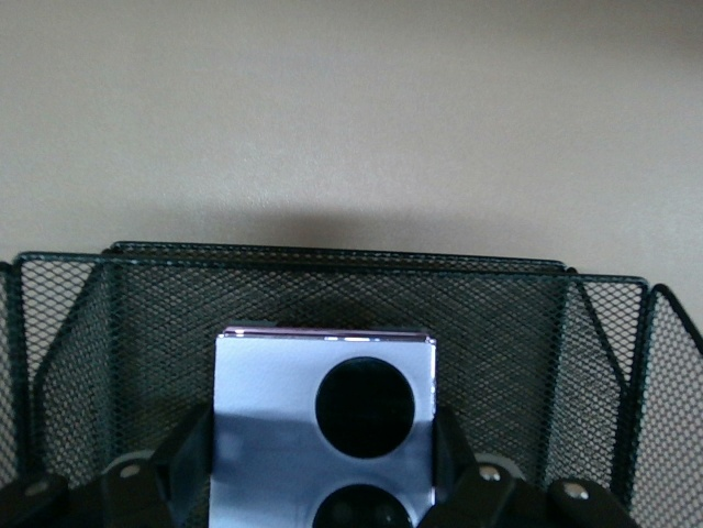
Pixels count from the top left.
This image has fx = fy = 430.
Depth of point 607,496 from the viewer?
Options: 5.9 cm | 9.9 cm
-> 9.9 cm
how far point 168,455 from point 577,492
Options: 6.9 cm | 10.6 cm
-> 10.6 cm
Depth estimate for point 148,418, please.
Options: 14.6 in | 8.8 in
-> 8.8 in
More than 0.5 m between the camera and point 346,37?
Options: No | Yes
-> No
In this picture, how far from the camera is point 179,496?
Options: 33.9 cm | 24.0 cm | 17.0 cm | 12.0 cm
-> 12.0 cm
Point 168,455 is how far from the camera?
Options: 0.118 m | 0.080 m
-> 0.118 m
